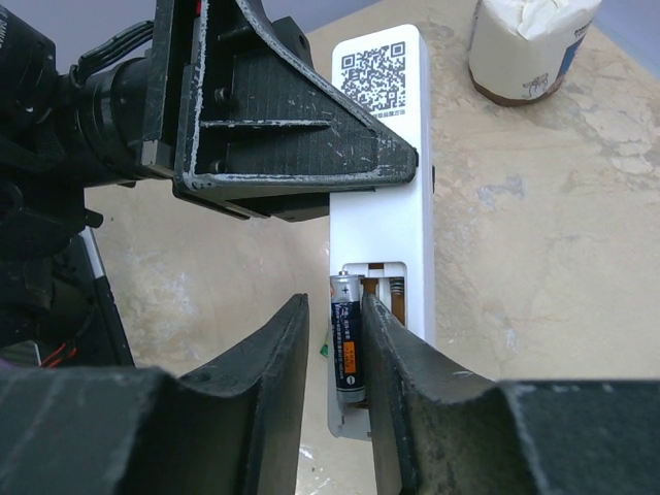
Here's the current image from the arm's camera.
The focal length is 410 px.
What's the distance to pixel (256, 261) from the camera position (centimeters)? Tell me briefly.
Approximately 44.6 cm.
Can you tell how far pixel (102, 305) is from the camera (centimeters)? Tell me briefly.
About 43.3 cm from the camera.
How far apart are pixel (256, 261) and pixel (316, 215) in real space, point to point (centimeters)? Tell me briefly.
About 26.7 cm apart.
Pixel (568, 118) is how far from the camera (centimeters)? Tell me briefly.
48.9 cm from the camera.
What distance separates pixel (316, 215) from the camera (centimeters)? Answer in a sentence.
That's 19.2 cm.
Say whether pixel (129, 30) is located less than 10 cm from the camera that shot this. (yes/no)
no
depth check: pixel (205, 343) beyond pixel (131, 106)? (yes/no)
yes
